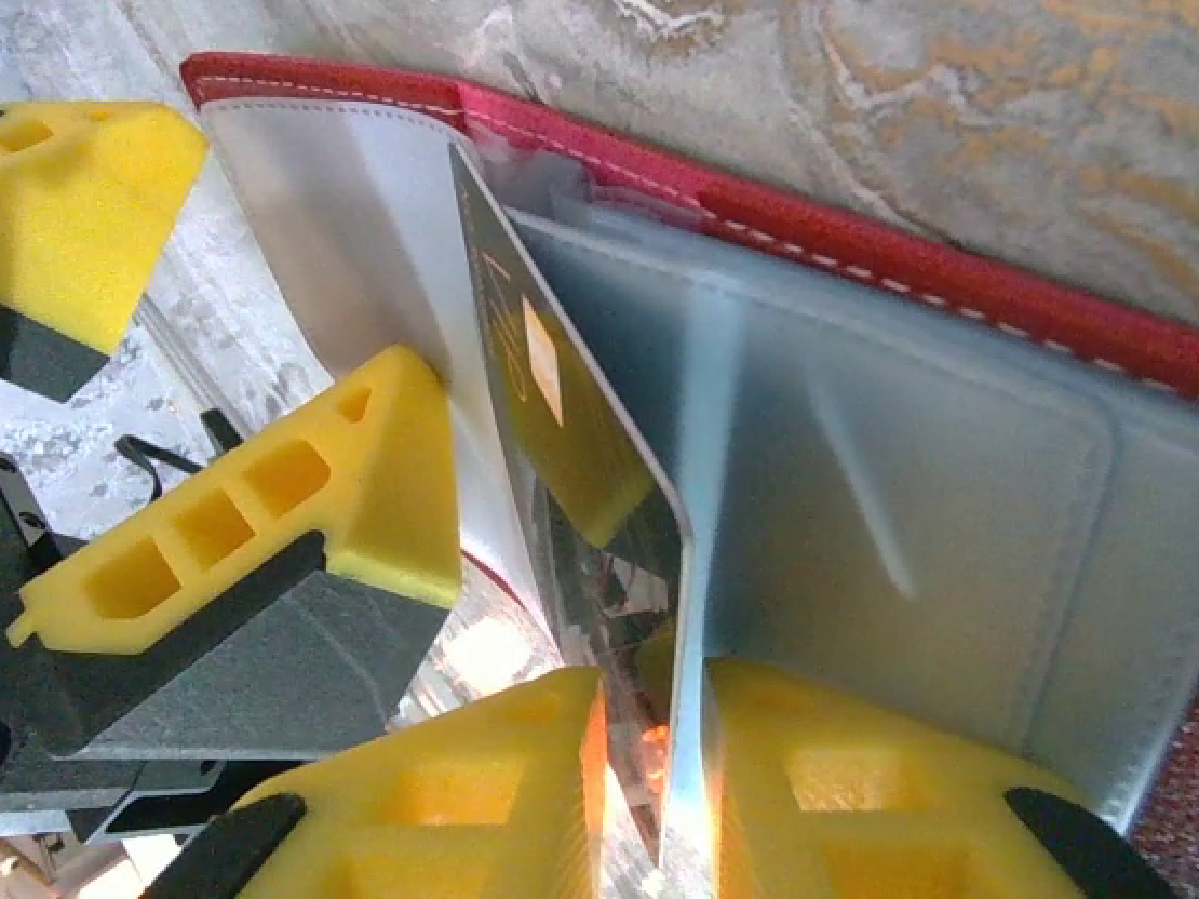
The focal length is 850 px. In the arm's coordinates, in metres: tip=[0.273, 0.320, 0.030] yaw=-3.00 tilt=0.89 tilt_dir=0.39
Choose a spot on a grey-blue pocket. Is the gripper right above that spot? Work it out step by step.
Grey-blue pocket: pixel (921, 491)
Going straight down, the gripper lands at: (654, 700)
Error right in the image ≈ 0.020 m
Error up in the image ≈ 0.039 m
Image right, in the arm's axes = (cos(yaw), sin(yaw)) = (cos(-3.00), sin(-3.00)) = (-0.990, -0.141)
Image up, in the arm's axes = (-sin(yaw), cos(yaw)) = (0.141, -0.990)
Move = error right × image right + error up × image up = 0.020 × (-0.990, -0.141) + 0.039 × (0.141, -0.990) = (-0.014, -0.041) m
Goal = tip + move = (0.273, 0.320) + (-0.014, -0.041) = (0.259, 0.279) m
Distance to move = √((-0.014)² + (-0.041)²) = 0.043 m
Lined up (within 0.02 m)? 0.043 ≥ 0.02, so no
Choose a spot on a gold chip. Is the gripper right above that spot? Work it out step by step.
Gold chip: pixel (541, 351)
Going straight down, the gripper lands at: (654, 700)
Error right in the image ≈ -0.020 m
Error up in the image ≈ 0.035 m
Image right, in the arm's axes = (cos(yaw), sin(yaw)) = (cos(-3.00), sin(-3.00)) = (-0.990, -0.141)
Image up, in the arm's axes = (-sin(yaw), cos(yaw)) = (0.141, -0.990)
Move = error right × image right + error up × image up = -0.020 × (-0.990, -0.141) + 0.035 × (0.141, -0.990) = (0.025, -0.032) m
Goal = tip + move = (0.273, 0.320) + (0.025, -0.032) = (0.298, 0.288) m
Distance to move = √(0.025² + (-0.032)²) = 0.041 m
Lined up (within 0.02 m)? 0.041 ≥ 0.02, so no
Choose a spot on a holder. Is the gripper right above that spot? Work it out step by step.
Holder: pixel (880, 262)
Going straight down, the gripper lands at: (654, 700)
Error right in the image ≈ 0.011 m
Error up in the image ≈ 0.054 m
Image right, in the arm's axes = (cos(yaw), sin(yaw)) = (cos(-3.00), sin(-3.00)) = (-0.990, -0.141)
Image up, in the arm's axes = (-sin(yaw), cos(yaw)) = (0.141, -0.990)
Move = error right × image right + error up × image up = 0.011 × (-0.990, -0.141) + 0.054 × (0.141, -0.990) = (-0.003, -0.055) m
Goal = tip + move = (0.273, 0.320) + (-0.003, -0.055) = (0.270, 0.265) m
Distance to move = √((-0.003)² + (-0.055)²) = 0.055 m
Lined up (within 0.02 m)? 0.055 ≥ 0.02, so no
